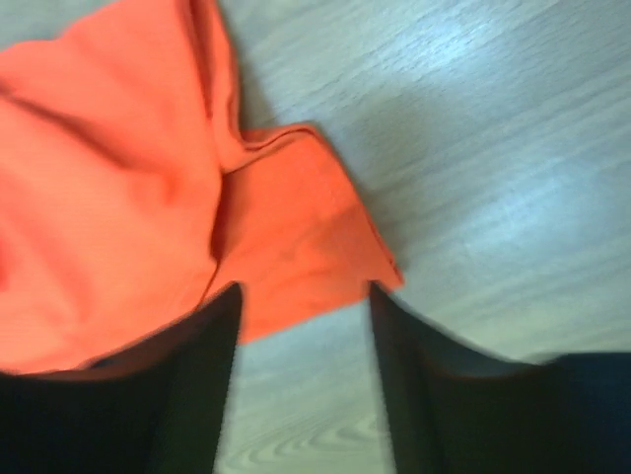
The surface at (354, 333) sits 20.7 cm from the camera.
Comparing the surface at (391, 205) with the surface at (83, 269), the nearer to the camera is the surface at (391, 205).
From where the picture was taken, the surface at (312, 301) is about 20.4 cm away.
